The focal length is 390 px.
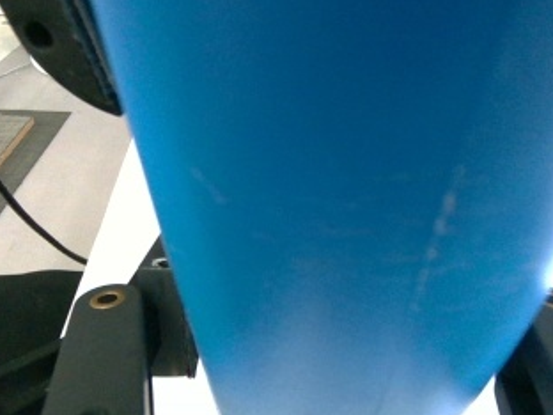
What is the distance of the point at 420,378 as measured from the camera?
0.207 feet

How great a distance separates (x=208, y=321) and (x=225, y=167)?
0.101 feet

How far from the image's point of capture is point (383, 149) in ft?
0.123

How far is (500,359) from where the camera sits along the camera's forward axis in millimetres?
68

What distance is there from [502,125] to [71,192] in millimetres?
1378

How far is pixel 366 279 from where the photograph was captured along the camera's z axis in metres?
0.048

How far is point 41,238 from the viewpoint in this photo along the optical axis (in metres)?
1.080

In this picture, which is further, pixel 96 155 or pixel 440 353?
pixel 96 155

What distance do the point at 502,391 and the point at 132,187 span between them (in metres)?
0.269

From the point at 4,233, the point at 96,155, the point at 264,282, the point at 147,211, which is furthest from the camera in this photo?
the point at 96,155

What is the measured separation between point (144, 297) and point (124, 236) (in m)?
0.189

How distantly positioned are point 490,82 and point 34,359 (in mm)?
81

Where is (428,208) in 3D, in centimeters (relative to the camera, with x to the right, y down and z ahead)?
(1.6, 0.0, 4.2)

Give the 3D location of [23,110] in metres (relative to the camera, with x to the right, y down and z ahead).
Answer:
(-1.048, -0.400, 1.561)

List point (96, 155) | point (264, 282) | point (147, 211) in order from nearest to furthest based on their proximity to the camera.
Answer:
point (264, 282), point (147, 211), point (96, 155)

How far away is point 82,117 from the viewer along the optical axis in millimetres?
1534

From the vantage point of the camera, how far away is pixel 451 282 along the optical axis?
49 millimetres

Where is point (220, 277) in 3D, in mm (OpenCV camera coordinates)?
(-8, 10, 52)

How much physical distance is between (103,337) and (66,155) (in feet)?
4.923

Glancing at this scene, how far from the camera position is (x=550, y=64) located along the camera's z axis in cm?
3.4

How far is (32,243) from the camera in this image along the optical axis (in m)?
1.065

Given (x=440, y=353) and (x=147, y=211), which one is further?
(x=147, y=211)

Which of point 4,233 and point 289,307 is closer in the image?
point 289,307
